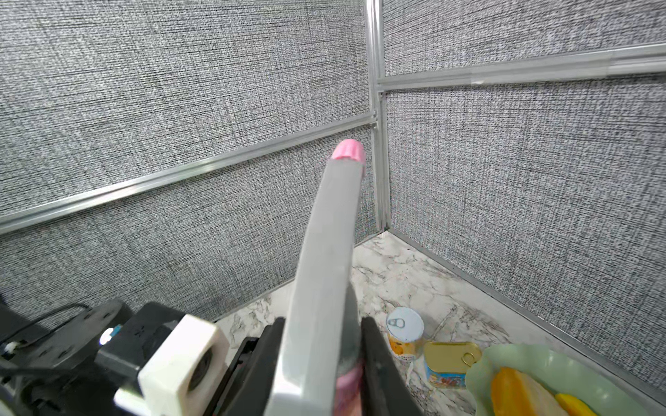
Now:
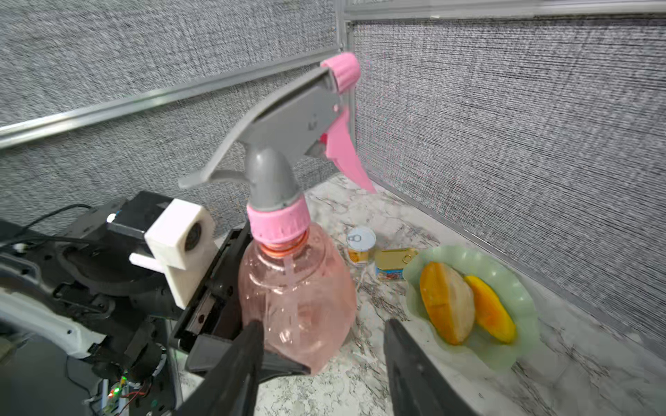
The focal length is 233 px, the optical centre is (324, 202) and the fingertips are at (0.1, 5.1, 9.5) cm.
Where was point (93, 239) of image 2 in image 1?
[70, 367]
